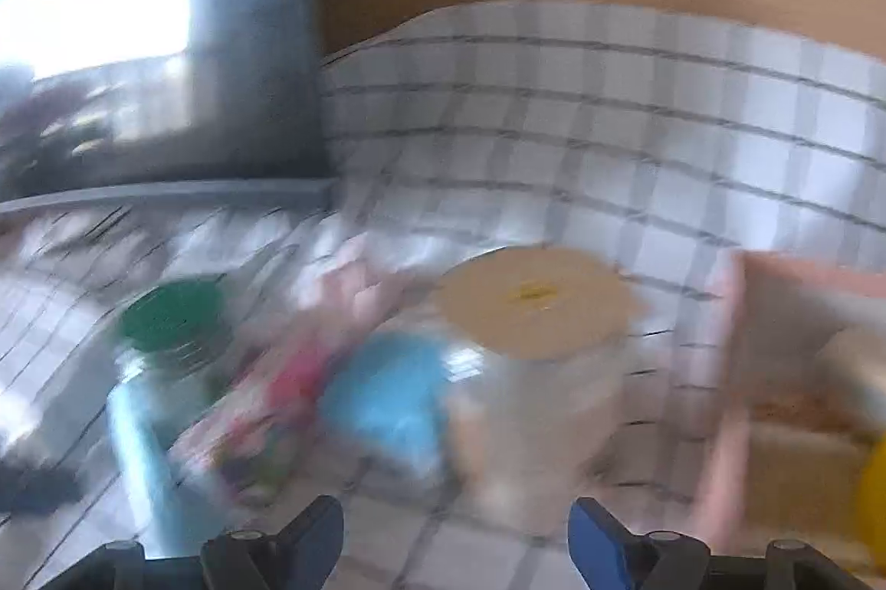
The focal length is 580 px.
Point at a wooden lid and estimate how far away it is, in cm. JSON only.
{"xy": [533, 304], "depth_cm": 19.3}
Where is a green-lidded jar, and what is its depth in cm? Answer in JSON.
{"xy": [172, 332], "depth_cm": 24.7}
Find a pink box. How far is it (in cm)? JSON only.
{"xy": [785, 308], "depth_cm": 27.8}
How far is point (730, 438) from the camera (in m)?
0.188
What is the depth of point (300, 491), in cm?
26.7
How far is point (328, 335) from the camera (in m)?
0.280
